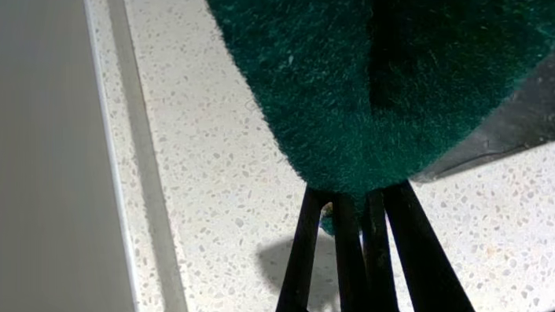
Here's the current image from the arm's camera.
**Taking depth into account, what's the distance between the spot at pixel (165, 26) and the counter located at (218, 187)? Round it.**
15 centimetres

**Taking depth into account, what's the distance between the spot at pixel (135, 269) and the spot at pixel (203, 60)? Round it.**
17 centimetres

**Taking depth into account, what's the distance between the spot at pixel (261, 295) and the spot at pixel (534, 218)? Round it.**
18 centimetres

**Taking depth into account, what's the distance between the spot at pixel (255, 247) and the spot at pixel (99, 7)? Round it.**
22 centimetres

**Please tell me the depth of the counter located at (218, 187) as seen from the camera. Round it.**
35 centimetres

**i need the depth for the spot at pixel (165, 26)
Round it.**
41 centimetres

